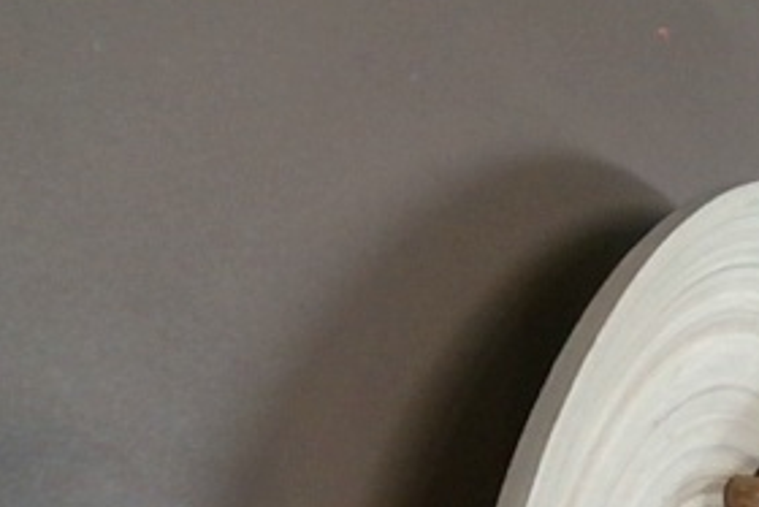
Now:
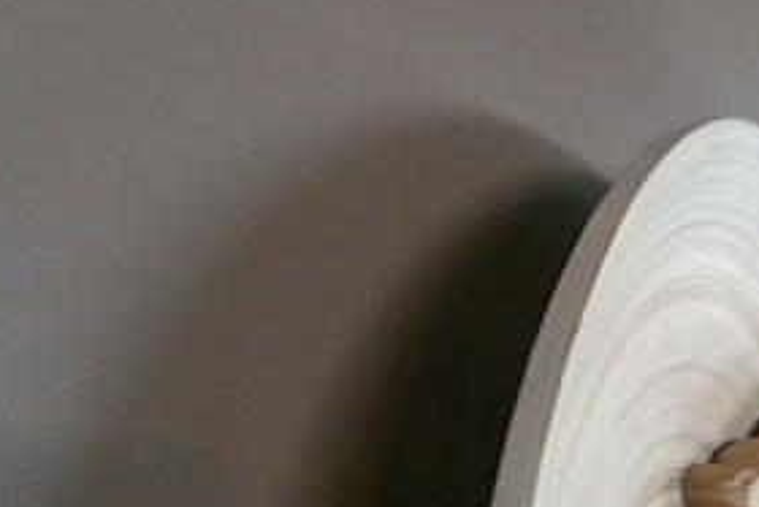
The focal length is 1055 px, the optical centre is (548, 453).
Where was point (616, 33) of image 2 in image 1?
[727, 146]
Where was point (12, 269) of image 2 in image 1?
[269, 313]
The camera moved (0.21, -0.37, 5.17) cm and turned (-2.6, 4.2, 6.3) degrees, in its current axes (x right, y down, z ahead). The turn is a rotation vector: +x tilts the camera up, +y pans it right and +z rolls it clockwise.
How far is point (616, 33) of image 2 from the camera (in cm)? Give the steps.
In image 1: (727, 146)
Lens distortion: small
Without the rotation = (727, 146) rotated by (2.6, -4.2, -6.3) degrees = (613, 83)
Disparity in y = 83 − 33 = 50 px
Pixels from centre = 83 − 453 = -370 px
Depth = (focal length × move down − pixels from centre × move ahead) / disparity = (1055 × (-0.37) − (-370) × 5.17) / 50 = (-390.35 − (-1912.9)) / 50 = 1522.55 / 50 = 30.5 cm
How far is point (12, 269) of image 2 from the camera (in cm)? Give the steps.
In image 1: (269, 313)
Lens distortion: small
Without the rotation = (269, 313) rotated by (2.6, -4.2, -6.3) degrees = (166, 297)
Disparity in x = 166 − 12 = 154 px
Pixels from centre = 166 − 548 = -382 px
Depth = (focal length × move right − pixels from centre × move ahead) / disparity = (1055 × 0.21 − (-382) × 5.17) / 154 = (221.55 − (-1974.94)) / 154 = 2196.49 / 154 = 14.3 cm
